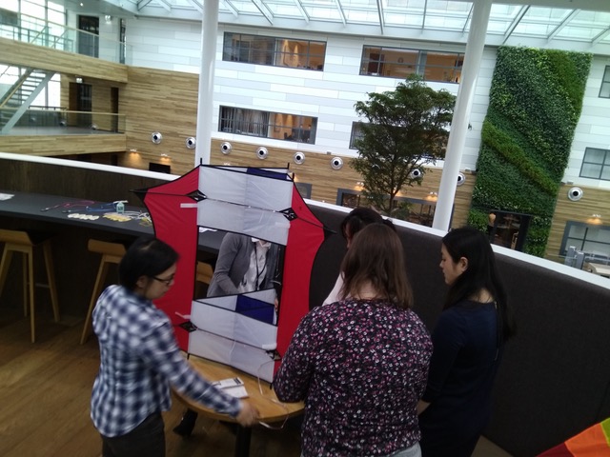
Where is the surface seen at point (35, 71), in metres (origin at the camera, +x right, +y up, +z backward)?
(-7.06, 4.11, -10.78)

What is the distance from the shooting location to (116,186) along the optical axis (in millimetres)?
3432

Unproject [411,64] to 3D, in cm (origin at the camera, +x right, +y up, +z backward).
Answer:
(349, 540, -1350)

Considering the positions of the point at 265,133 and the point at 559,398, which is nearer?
the point at 559,398

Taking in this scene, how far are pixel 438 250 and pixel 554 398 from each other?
0.85m

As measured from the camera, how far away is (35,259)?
3.63 metres

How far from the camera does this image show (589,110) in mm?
12836

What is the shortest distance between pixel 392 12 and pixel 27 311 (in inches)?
496

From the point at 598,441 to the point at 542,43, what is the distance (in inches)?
580

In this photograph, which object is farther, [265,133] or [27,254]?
[265,133]

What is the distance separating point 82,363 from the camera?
2.93 meters

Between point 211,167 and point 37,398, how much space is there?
2011 millimetres

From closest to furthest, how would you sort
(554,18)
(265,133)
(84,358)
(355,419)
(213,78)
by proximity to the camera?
(355,419) < (84,358) < (213,78) < (554,18) < (265,133)

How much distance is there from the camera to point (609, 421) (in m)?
1.16

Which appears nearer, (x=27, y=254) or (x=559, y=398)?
(x=559, y=398)

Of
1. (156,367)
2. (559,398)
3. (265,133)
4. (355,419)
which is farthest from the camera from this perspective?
(265,133)

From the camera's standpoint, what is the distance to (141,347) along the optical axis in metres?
1.21

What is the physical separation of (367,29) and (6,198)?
40.7 feet

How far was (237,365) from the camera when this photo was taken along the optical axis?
1.77 m

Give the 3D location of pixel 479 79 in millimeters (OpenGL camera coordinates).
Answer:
(5650, 4819, -13289)

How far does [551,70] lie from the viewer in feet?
41.2

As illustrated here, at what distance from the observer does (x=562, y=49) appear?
41.3ft

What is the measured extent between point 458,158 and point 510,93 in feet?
31.2
